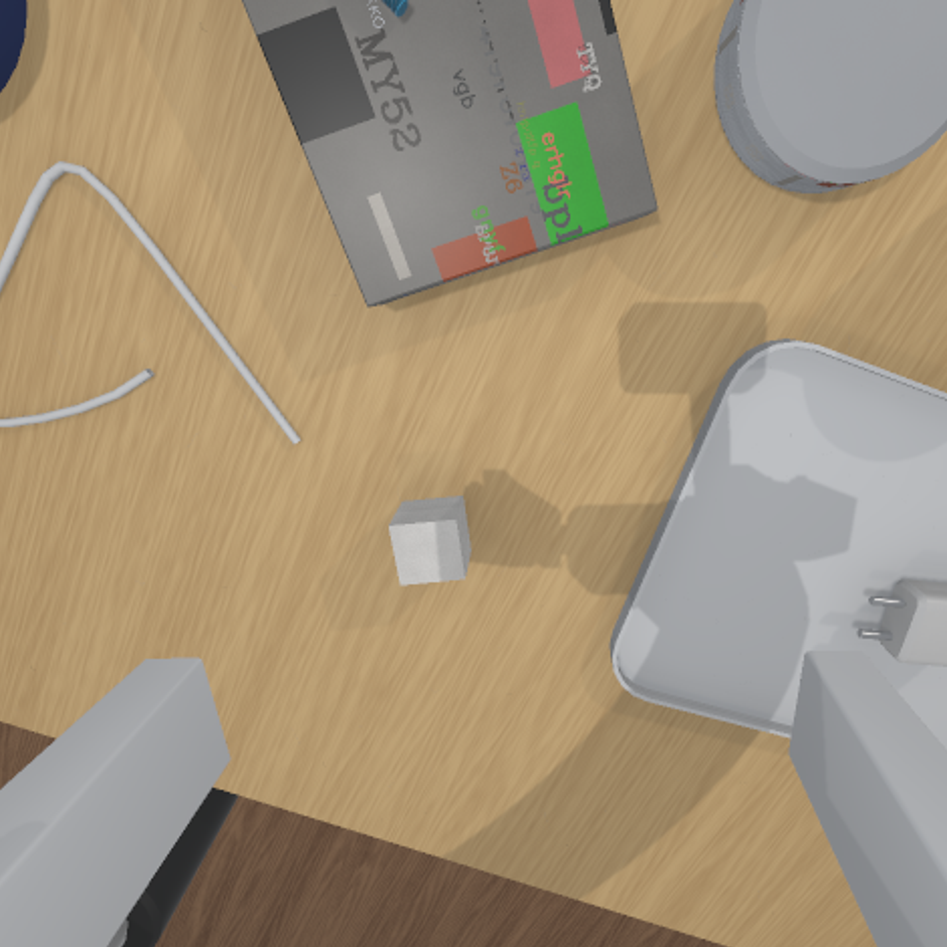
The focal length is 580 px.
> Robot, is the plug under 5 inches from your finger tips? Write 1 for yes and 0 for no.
0
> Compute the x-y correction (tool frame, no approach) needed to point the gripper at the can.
4.1 inches right / 4.8 inches up
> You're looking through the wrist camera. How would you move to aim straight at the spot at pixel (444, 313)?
1.6 inches left / 1.8 inches up
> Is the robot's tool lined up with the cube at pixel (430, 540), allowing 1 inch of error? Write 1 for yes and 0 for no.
0
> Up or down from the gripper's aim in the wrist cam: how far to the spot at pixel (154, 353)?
1.2 inches up
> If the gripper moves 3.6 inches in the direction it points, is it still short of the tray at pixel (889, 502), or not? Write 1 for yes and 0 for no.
1
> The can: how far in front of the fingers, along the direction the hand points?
Roughly 6.1 inches
